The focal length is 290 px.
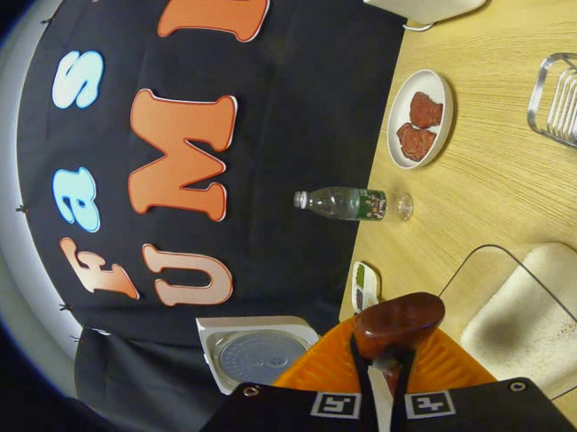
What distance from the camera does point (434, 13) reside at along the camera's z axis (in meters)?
0.334

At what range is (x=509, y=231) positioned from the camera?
0.274 m

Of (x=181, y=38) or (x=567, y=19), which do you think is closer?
(x=567, y=19)

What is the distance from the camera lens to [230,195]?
81.7cm

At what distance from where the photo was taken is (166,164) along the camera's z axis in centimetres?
75.7

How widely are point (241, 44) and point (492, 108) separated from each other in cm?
63.8

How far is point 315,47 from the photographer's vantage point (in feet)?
2.095

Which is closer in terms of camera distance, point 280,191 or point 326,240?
point 280,191

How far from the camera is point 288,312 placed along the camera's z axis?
3.484 ft

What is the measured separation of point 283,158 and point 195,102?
30.7 centimetres

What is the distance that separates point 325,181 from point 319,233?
0.634 feet

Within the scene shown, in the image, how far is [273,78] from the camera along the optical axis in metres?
0.676

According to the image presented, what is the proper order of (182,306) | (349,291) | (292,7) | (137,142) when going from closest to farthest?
(292,7)
(137,142)
(349,291)
(182,306)

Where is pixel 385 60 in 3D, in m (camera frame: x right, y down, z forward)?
(0.243, -0.495, 0.655)

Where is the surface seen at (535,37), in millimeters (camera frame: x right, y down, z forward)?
(286, -257, 185)

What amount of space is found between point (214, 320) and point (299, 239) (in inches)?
19.19

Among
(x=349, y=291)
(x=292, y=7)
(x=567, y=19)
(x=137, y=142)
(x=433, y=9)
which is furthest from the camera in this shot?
(x=349, y=291)

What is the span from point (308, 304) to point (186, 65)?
3.221ft

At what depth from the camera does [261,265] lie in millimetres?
937

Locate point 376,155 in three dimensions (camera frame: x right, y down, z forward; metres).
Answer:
(0.241, -0.193, 0.754)

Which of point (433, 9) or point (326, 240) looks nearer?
point (433, 9)

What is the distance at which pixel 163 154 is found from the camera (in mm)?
744

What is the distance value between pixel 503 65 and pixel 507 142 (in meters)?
0.135
